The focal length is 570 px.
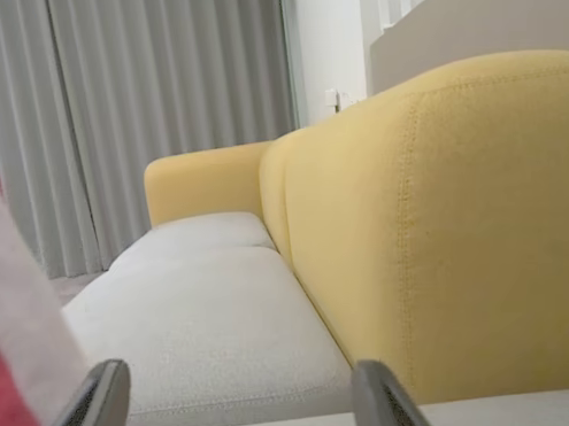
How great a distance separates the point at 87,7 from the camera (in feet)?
12.203

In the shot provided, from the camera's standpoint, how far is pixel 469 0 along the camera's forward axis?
1.168 m

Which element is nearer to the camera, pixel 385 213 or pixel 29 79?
pixel 385 213

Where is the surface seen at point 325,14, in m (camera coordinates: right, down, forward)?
(0.157, -0.775, 2.483)

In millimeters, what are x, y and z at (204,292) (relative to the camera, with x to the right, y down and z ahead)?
(-156, 153, 1092)

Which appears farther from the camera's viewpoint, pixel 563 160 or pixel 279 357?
pixel 279 357

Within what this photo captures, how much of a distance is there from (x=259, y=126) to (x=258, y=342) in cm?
317.3

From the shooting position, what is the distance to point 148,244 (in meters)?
2.177

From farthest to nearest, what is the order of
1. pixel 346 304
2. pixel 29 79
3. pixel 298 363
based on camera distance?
pixel 29 79 → pixel 346 304 → pixel 298 363

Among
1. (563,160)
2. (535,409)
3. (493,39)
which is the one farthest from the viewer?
(493,39)

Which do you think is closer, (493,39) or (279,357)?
(279,357)

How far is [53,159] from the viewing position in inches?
148.25

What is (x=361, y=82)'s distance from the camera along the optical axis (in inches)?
78.77

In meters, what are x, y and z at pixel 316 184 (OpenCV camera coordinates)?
(0.056, -0.048, 1.059)

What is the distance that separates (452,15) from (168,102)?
9.145 feet

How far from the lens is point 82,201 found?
12.478ft

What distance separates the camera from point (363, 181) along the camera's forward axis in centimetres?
70.3

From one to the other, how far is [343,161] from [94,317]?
0.512m

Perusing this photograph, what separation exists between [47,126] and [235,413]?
353.0 cm

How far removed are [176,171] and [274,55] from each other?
4.076 feet

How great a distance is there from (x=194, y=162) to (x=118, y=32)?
127.5 centimetres

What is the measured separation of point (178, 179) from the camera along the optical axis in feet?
9.821

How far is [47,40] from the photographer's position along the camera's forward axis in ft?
12.171
